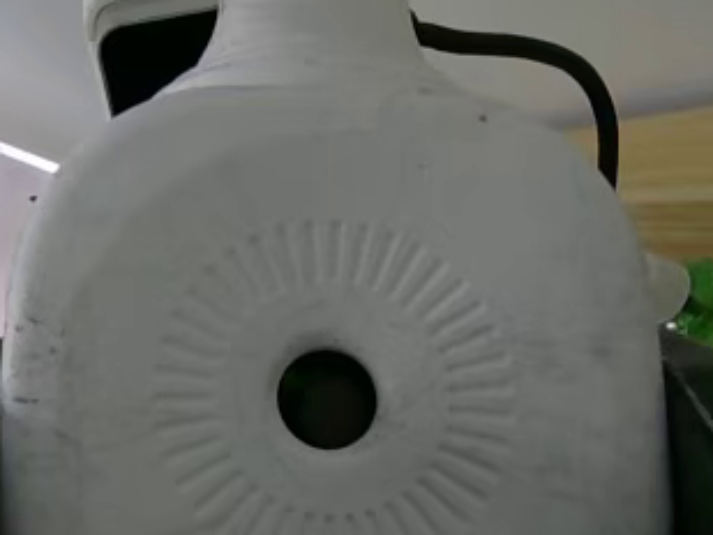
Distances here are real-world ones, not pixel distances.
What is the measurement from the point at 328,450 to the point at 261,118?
0.028 m

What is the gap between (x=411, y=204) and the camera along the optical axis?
7.6cm

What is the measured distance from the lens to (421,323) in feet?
0.248

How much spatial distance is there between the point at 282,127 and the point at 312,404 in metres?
0.023

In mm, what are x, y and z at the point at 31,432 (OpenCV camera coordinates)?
(-26, 13, 70)

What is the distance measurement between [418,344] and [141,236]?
0.024 metres

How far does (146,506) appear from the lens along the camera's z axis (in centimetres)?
7.0

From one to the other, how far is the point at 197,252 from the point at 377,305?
0.050 feet

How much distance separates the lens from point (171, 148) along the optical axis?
0.242 ft

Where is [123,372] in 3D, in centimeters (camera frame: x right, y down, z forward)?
(-1.9, 0.8, 7.1)

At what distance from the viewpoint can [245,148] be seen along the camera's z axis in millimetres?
74

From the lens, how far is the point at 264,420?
0.239ft

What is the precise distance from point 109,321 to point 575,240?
39mm

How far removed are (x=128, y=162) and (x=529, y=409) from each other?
38 mm

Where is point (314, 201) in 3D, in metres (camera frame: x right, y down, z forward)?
(-0.004, -0.005, 0.075)

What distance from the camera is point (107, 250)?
72 millimetres

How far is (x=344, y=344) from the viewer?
0.075 meters

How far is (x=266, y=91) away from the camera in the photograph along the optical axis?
0.077 metres
